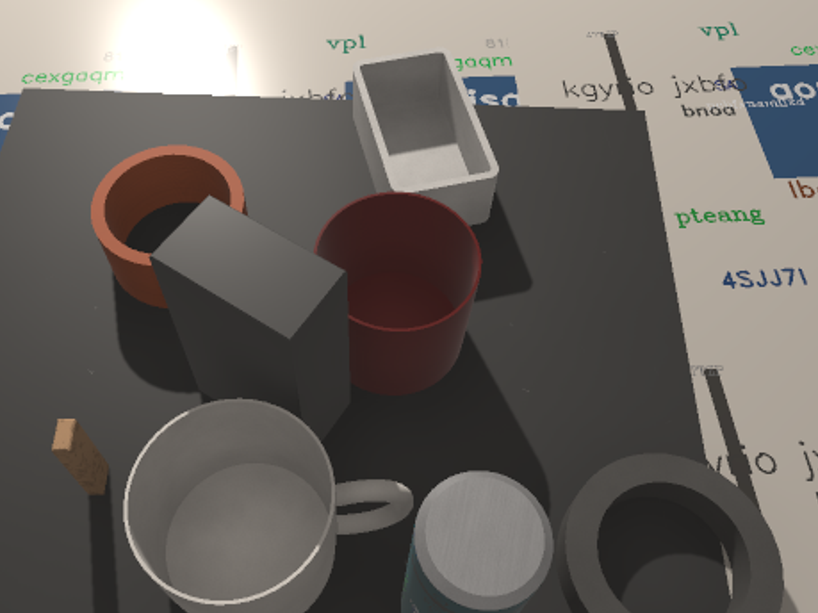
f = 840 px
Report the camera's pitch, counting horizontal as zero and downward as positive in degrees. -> 59°
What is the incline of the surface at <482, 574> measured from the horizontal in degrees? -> 0°
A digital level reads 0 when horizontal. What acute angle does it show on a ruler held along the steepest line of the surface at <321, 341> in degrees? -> 90°
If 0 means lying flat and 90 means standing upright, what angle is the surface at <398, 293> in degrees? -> 0°
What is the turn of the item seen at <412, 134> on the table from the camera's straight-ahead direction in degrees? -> 20°
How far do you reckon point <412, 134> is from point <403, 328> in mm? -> 214 millimetres
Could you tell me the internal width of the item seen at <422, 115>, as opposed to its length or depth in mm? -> 60 millimetres
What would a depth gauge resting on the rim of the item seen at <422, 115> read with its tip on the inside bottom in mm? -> 42 millimetres
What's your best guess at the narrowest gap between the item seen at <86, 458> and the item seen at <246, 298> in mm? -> 65 millimetres
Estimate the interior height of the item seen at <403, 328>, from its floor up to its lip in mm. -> 77 millimetres
